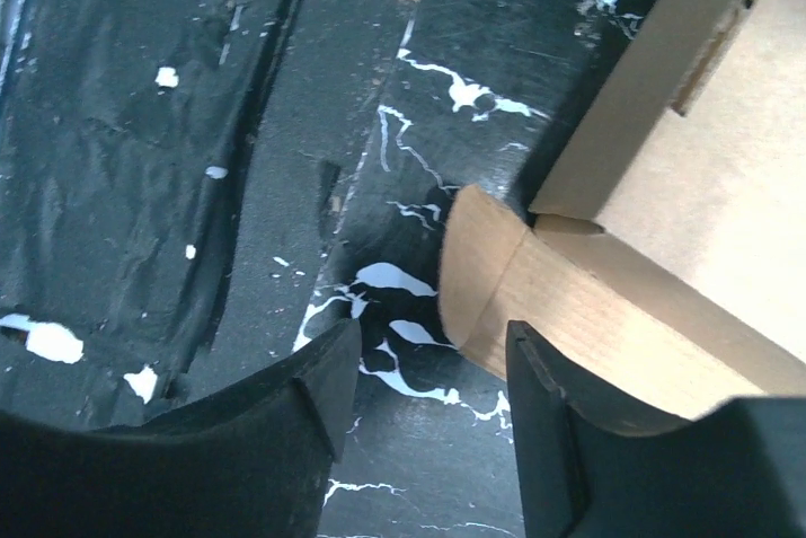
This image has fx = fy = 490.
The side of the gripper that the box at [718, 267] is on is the right.
